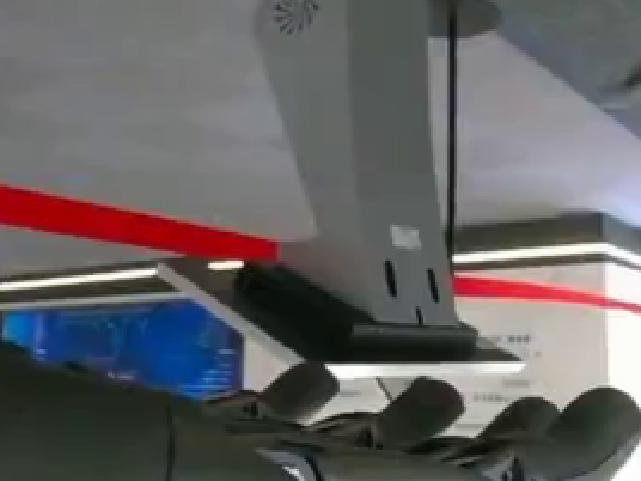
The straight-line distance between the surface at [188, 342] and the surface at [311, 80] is six hundred five centimetres.
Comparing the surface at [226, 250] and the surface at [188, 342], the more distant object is the surface at [188, 342].
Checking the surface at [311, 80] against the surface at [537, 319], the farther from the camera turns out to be the surface at [537, 319].
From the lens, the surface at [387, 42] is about one hundred thirteen centimetres away.
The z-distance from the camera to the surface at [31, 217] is one hundred four centimetres.
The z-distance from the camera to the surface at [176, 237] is one hundred twenty-two centimetres.
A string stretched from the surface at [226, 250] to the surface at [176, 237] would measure nine centimetres.
